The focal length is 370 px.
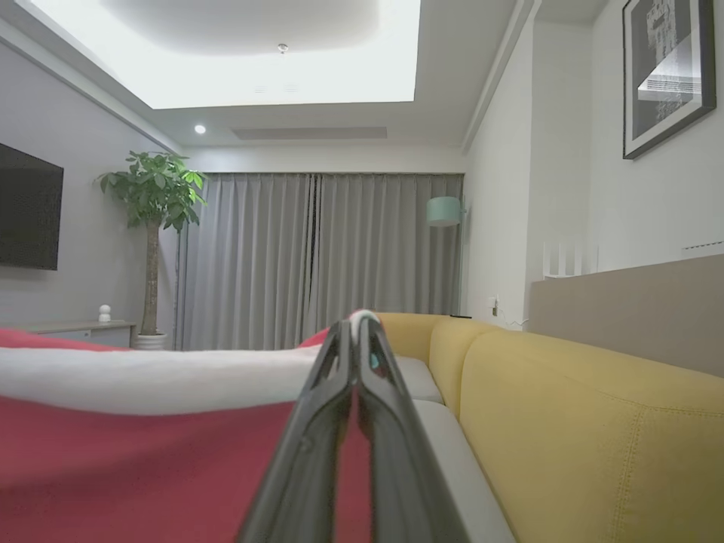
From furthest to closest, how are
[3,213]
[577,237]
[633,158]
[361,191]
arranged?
[361,191] > [3,213] > [577,237] > [633,158]

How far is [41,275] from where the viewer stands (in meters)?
2.384

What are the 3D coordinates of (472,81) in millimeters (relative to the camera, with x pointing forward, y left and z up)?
(2706, -769, 1324)

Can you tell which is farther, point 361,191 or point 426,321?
point 361,191

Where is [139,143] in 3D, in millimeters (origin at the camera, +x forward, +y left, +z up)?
(3350, 2001, 1147)

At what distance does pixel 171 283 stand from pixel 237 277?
2.267 feet

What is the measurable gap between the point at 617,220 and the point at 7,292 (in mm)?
3276

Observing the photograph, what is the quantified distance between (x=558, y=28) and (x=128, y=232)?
3367 millimetres

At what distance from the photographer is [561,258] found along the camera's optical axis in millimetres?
1667

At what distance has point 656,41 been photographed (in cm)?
129.1

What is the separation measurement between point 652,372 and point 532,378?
24.4 cm

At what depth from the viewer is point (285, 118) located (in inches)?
133.77

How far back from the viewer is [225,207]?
12.883 ft

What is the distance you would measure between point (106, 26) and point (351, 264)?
2.527m

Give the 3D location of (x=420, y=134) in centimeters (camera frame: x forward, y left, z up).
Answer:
(350.8, -53.0, 124.2)

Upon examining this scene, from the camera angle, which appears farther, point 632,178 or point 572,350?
point 632,178

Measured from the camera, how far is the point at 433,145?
3.693 m

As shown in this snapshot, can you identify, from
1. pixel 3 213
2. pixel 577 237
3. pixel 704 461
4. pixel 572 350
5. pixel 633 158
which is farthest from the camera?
pixel 3 213

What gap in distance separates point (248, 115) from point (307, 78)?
0.809 metres

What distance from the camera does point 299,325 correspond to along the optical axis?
373.3 cm

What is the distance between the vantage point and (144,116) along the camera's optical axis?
3395 millimetres

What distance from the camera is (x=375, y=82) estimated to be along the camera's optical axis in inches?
111.41

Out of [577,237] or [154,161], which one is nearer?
[577,237]
